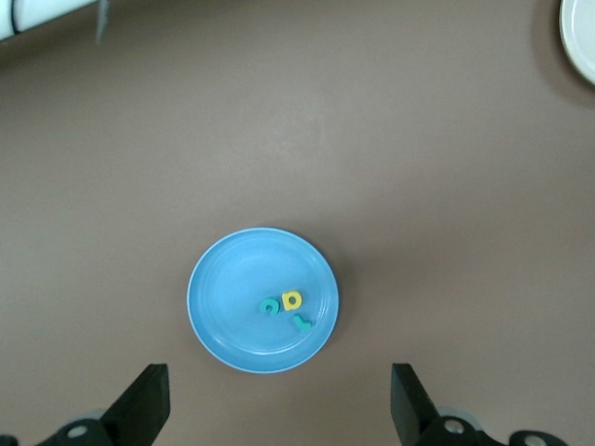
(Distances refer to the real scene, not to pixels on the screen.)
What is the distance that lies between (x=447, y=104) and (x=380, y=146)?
10.1cm

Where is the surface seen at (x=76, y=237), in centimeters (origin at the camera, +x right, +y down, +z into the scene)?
(-29.7, 2.0, 50.9)

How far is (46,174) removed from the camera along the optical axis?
50.0 cm

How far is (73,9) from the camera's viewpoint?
47.4 centimetres

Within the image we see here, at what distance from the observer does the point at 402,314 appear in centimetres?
51.4

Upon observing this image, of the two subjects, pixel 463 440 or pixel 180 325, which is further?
pixel 180 325

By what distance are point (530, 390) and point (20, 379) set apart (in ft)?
2.37

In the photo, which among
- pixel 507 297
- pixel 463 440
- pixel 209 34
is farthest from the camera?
pixel 507 297

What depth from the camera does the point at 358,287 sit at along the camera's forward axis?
0.51 meters

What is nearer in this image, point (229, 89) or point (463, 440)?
point (463, 440)

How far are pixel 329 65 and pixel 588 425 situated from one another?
24.51 inches

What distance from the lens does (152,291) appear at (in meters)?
0.52

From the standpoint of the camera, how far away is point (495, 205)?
0.50m

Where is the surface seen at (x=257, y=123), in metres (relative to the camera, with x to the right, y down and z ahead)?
(-0.052, -0.128, 0.490)

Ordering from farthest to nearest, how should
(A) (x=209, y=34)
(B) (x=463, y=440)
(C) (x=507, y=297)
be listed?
(C) (x=507, y=297)
(A) (x=209, y=34)
(B) (x=463, y=440)

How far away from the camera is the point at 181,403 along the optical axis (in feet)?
1.75

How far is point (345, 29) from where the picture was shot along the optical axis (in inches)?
18.70

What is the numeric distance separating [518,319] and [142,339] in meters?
0.52

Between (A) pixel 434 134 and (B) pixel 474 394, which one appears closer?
(A) pixel 434 134

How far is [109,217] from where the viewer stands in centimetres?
50.5

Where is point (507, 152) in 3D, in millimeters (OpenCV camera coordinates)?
(276, -93, 489)

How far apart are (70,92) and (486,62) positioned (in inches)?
21.08

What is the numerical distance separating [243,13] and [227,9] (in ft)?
0.07
